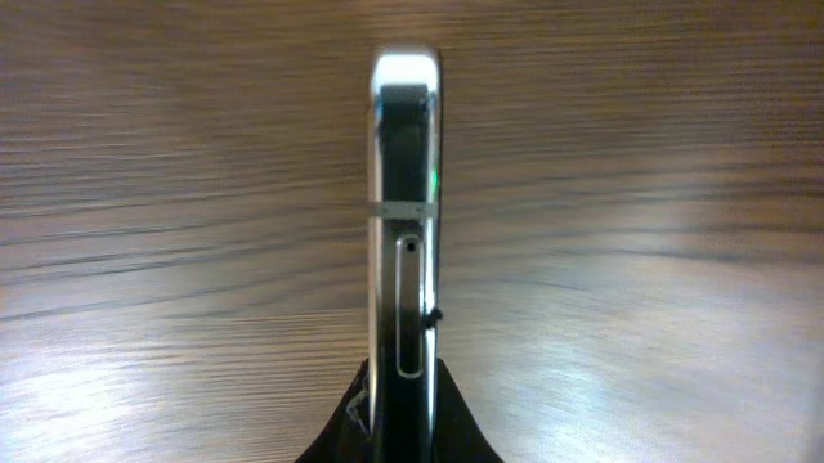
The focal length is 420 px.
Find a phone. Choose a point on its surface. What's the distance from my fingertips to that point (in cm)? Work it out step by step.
Where the fingertips would meet: at (408, 380), depth ≈ 9.5 cm
Phone: at (404, 89), depth ≈ 6.3 cm
Ahead = object depth - fingertip depth = 6.3 - 9.5 = -3.2 cm
Right of the fingertips ≈ 0.0 cm
Down from the fingertips ≈ -5.5 cm
Distance = √(ahead² + right² + down²) = √((-3.2)² + 0.0² + (-5.5)²) = 6.4 cm
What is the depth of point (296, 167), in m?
0.108
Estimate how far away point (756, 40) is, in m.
0.111
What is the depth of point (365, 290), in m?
0.120
